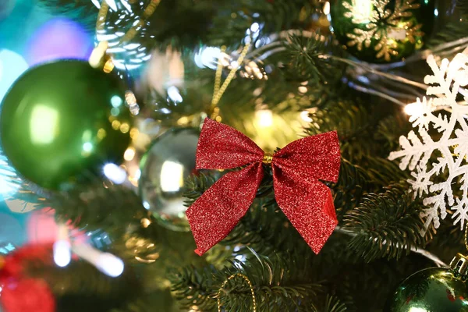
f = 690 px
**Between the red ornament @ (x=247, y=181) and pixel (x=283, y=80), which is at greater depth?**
pixel (x=283, y=80)

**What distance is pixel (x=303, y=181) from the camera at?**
9.4 inches

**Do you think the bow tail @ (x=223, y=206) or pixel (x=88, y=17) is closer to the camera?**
the bow tail @ (x=223, y=206)

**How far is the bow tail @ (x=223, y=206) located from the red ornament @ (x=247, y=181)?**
0.5 inches

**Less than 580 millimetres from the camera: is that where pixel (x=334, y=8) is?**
yes

